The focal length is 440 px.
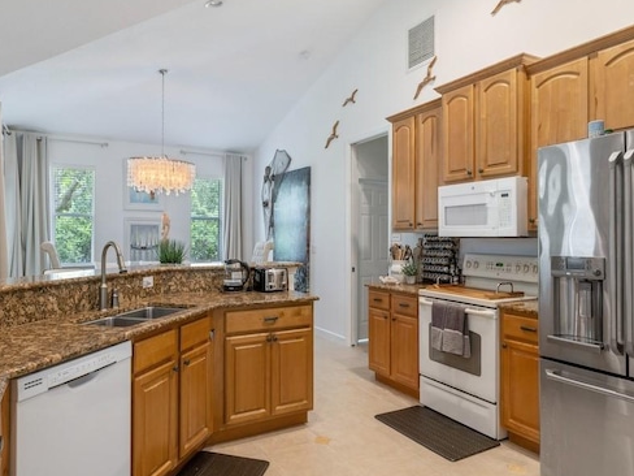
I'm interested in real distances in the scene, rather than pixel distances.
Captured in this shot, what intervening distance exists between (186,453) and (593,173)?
2.54 metres

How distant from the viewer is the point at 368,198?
17.7 feet

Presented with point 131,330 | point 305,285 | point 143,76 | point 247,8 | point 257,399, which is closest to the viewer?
point 131,330

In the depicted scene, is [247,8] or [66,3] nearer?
[66,3]

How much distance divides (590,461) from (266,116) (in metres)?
5.77

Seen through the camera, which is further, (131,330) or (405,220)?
(405,220)

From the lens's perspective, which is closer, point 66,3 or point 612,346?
point 612,346

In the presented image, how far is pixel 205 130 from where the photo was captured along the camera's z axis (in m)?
6.87

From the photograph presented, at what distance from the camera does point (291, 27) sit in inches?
185

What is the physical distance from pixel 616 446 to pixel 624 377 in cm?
32

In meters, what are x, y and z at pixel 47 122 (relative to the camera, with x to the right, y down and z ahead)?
(-3.68, -1.57, 5.83)

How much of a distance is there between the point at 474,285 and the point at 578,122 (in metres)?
1.50

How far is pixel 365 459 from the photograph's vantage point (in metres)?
2.71

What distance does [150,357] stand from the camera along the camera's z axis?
207 cm

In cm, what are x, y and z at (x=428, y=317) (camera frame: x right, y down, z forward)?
(85, 61, 344)

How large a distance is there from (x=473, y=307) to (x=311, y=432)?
4.63 feet

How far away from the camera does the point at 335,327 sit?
554 cm

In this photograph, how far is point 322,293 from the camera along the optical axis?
19.0 feet

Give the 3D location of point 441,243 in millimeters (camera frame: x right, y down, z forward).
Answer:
(1113, 51, 4034)

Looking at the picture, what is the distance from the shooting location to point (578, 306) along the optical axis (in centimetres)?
224

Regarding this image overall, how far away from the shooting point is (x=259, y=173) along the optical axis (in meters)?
7.79

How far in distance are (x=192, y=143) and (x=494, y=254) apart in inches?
211

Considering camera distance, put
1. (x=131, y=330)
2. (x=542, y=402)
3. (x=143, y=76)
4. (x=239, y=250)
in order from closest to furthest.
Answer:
(x=131, y=330) → (x=542, y=402) → (x=143, y=76) → (x=239, y=250)
